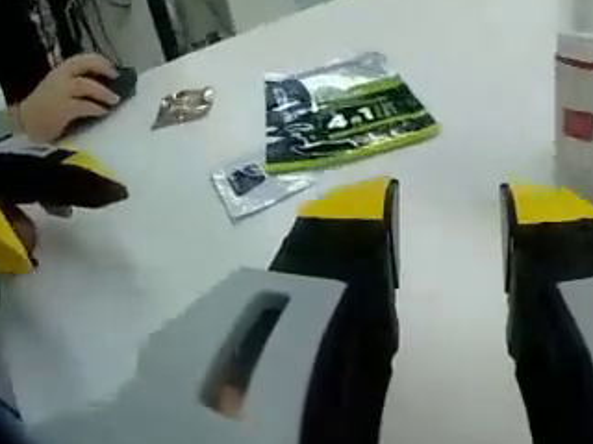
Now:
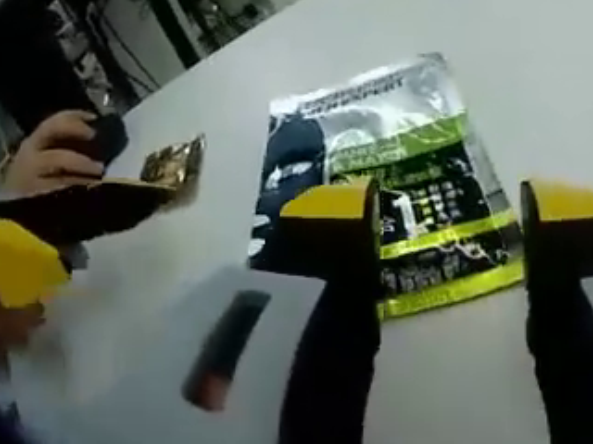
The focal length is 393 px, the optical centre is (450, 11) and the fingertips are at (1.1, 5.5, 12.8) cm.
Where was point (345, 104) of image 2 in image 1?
[326, 74]
